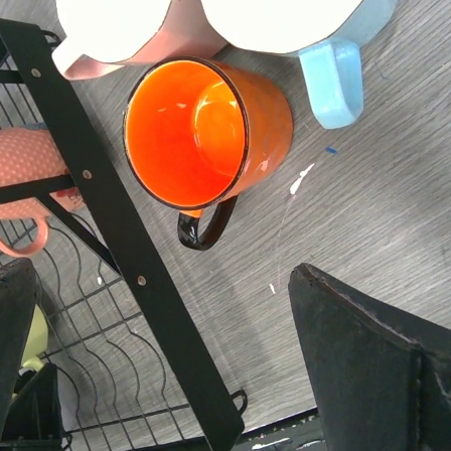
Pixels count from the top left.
### If a marble started at the mug @ [129, 8] and rolled straight toward the left edge of the photo, would it cross the photo's centre line?
a. no
b. yes
a. no

### Would the orange cup @ [208, 123] need a longer hook than the mug @ [129, 8] to pull it in to the camera?
a. yes
b. no
a. yes

### If image x increased to the left instead, would the x of the mug @ [129, 8] minus the x of the orange cup @ [208, 123] be positive or negative?
a. positive
b. negative
a. positive

